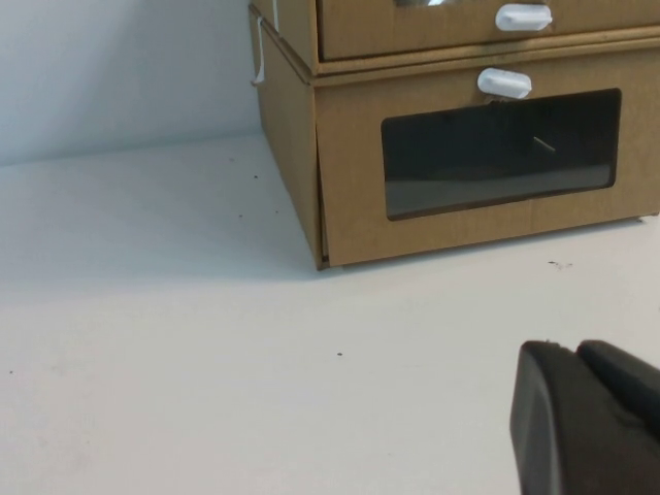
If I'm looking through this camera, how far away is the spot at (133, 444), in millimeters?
roughly 291 mm
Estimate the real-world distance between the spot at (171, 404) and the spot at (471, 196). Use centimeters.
roughly 22.4 cm
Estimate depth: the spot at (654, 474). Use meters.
roughly 0.073 m
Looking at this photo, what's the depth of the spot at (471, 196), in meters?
roughly 0.404 m
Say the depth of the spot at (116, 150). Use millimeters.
roughly 588 mm
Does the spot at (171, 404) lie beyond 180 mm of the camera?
yes
